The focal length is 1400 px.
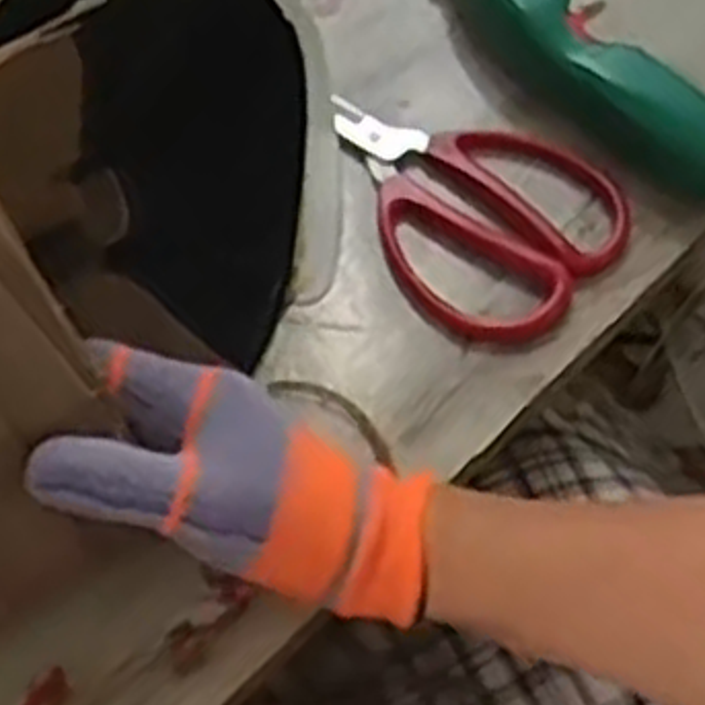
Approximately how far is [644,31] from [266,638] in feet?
1.110

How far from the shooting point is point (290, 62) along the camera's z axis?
0.584 metres

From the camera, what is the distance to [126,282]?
0.542 metres

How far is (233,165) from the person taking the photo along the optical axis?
552 mm

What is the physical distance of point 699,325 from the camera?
3.724 feet

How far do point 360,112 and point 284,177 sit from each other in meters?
0.065

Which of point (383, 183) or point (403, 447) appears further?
point (383, 183)

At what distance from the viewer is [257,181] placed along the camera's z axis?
566 mm

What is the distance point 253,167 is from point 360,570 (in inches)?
6.95

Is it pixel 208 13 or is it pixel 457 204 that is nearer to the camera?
pixel 208 13

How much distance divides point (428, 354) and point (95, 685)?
0.178 metres

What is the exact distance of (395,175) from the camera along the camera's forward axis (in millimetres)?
611

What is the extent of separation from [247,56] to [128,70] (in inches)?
2.85

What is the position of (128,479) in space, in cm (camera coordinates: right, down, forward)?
(-7.0, 3.9, 44.5)

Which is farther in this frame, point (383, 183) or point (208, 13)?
point (383, 183)

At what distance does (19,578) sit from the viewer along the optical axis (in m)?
0.480

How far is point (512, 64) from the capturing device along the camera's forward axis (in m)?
0.624

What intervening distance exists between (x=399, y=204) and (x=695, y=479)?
22.54 inches

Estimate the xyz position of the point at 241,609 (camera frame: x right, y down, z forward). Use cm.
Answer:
(-4.0, 9.2, 52.1)

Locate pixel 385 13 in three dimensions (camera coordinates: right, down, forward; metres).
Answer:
(0.016, -0.166, 0.675)

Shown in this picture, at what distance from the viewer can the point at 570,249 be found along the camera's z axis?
57.4cm
